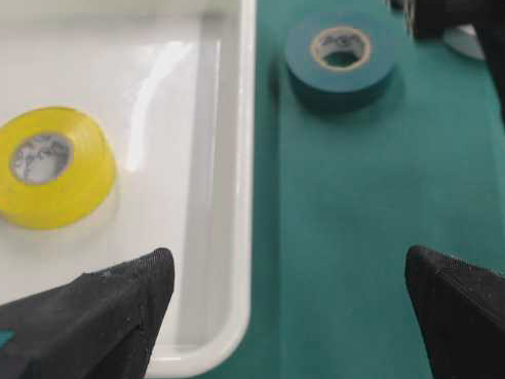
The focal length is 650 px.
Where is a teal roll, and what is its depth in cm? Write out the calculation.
Pixel: (341, 57)
Edges: (286, 61), (395, 61)
Span in the image = 395 - 286 = 109 px
True span ≈ 6.8 cm
Distance = focal length × true span / span in the image = 650 × 6.8 / 109 = 40.6 cm
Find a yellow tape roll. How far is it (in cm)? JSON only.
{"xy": [46, 173], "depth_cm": 38.7}
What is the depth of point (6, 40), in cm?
45.1
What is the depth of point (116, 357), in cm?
13.7
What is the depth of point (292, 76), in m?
0.410
